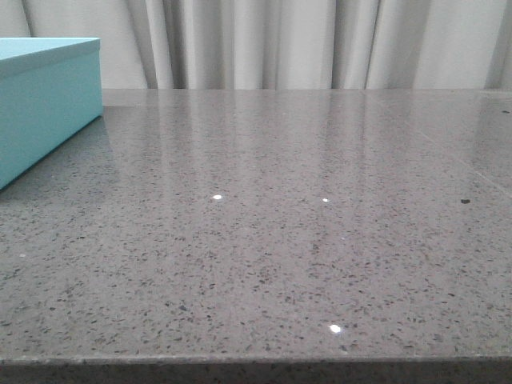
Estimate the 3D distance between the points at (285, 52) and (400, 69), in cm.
22.8
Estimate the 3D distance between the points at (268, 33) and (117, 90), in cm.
31.8
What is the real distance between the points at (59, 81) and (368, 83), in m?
0.547
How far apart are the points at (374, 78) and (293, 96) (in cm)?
15.7
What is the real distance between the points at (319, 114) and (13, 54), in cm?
50.9
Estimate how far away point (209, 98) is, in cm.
78.4
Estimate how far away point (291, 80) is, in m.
0.765
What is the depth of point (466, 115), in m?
0.779
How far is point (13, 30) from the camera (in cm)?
69.7
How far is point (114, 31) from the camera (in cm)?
70.7
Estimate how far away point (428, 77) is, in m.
0.796
